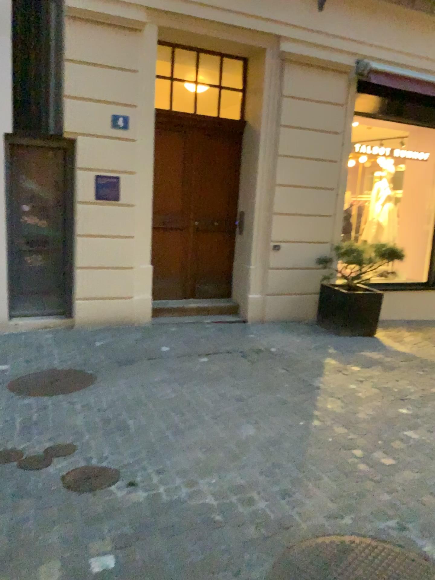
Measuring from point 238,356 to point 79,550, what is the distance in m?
3.17

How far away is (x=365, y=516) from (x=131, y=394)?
206cm

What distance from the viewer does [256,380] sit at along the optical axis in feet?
13.8

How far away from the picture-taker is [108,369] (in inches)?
173

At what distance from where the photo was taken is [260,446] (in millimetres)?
2928

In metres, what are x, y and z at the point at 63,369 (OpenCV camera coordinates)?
(-1.38, 0.77, 4.35)

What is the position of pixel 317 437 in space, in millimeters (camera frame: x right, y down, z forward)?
(643, 982, 3098)

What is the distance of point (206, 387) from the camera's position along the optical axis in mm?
3986

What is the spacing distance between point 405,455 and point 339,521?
0.93m

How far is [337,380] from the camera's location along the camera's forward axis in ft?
14.2

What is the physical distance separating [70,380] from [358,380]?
252cm

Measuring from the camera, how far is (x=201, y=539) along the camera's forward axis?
80.0 inches

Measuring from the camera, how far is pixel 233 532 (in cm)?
208

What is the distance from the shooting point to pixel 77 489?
2.39 metres

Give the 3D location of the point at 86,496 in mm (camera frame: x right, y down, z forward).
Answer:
(-629, 1023, 2334)

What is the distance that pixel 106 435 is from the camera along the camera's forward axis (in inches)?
119
